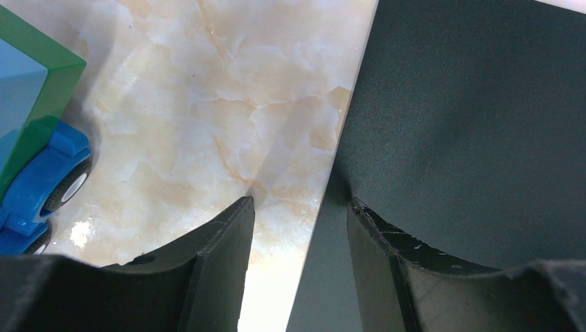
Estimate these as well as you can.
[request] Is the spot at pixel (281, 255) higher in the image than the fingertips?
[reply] no
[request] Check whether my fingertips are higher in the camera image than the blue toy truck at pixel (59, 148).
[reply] no
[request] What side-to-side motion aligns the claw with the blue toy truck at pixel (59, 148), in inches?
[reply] left: 3.6 in
